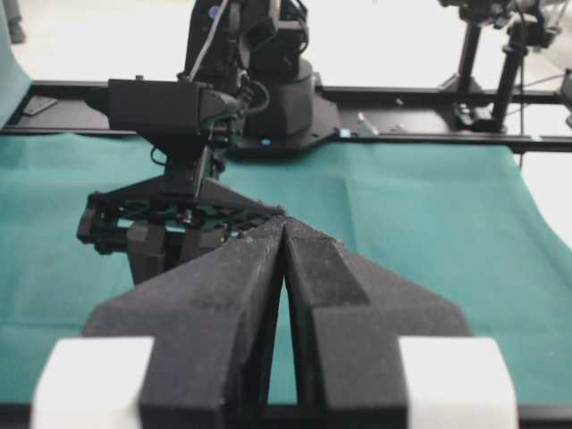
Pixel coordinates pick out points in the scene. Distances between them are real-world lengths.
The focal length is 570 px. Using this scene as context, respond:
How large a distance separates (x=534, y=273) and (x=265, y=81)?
0.352 m

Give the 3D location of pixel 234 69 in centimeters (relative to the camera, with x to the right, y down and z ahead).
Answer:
(-3.1, -10.8, 43.3)

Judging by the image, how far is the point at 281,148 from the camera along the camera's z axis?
660 millimetres

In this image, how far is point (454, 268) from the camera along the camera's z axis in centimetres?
52.3

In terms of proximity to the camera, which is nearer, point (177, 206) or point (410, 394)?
point (410, 394)

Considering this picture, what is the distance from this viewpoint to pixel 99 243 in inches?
14.03

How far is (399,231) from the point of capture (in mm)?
564

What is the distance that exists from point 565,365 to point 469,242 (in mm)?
149

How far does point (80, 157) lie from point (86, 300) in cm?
23.6

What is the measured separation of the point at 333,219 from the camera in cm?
57.8

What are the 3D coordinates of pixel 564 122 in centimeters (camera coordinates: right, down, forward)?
(40.0, -12.2, 78.5)

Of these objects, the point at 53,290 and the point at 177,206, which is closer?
the point at 177,206

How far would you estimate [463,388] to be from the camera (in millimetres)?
50

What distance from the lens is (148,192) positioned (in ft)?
1.127

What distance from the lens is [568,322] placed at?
0.478m

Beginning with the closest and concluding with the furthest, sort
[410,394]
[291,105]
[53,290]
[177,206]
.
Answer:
[410,394]
[177,206]
[53,290]
[291,105]

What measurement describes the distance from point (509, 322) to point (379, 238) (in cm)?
14.0

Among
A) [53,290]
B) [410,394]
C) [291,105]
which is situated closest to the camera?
[410,394]

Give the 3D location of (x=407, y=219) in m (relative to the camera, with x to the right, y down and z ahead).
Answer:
(0.134, 0.009, 0.580)

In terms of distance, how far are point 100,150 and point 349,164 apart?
294 millimetres

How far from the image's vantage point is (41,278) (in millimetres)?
499

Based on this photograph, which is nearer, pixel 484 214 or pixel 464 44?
pixel 484 214

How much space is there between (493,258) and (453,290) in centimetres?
6.5
